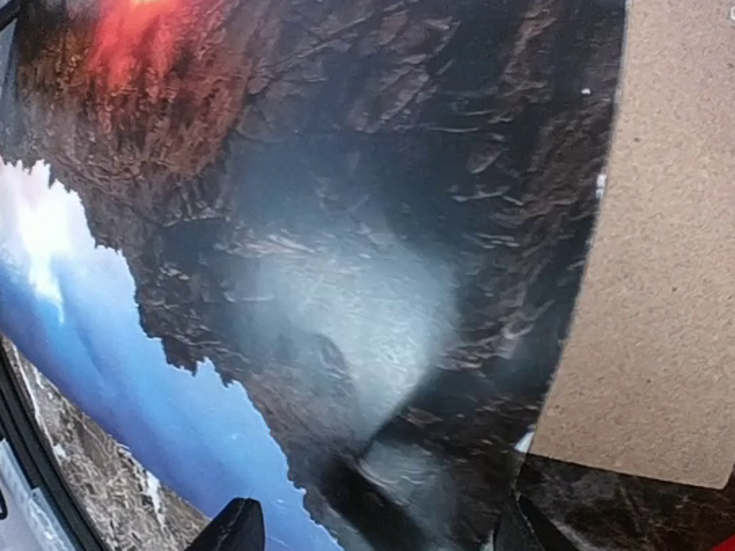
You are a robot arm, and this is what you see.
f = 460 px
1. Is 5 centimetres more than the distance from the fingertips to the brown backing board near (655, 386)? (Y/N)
N
